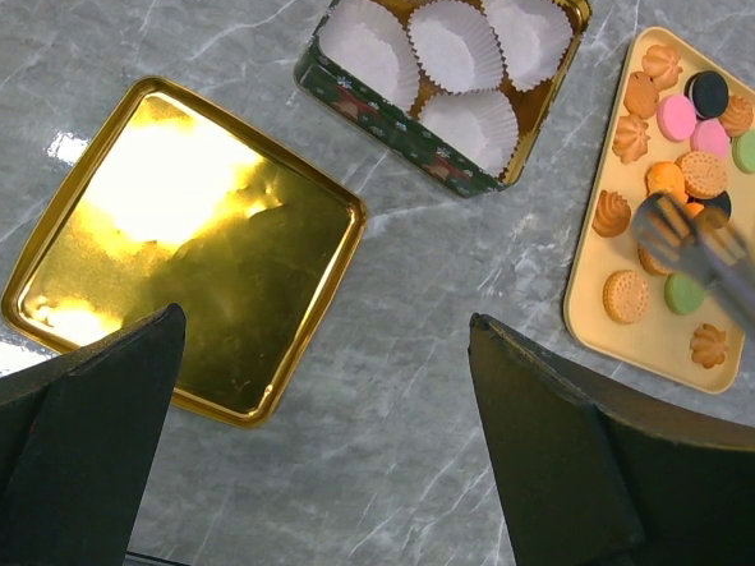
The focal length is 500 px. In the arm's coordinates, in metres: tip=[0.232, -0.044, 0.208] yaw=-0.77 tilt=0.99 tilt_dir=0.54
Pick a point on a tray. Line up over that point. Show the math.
Tray: pixel (183, 207)
Spot straight below the gripper: (226, 305)
Error right in the picture ≈ -0.029 m
Error up in the picture ≈ 0.063 m
Picture right, in the arm's axes = (cos(yaw), sin(yaw)) = (cos(-0.77), sin(-0.77)) = (0.718, -0.696)
Picture up, in the arm's axes = (-sin(yaw), cos(yaw)) = (0.696, 0.718)
Move = error right × picture right + error up × picture up = -0.029 × (0.718, -0.696) + 0.063 × (0.696, 0.718) = (0.023, 0.065) m
Target = tip + move = (0.232, -0.044) + (0.023, 0.065) = (0.255, 0.021) m
Distance to move = √(0.023² + 0.065²) = 0.069 m
Lined up before the move (within 0.02 m)? 0.069 ≥ 0.02, so no
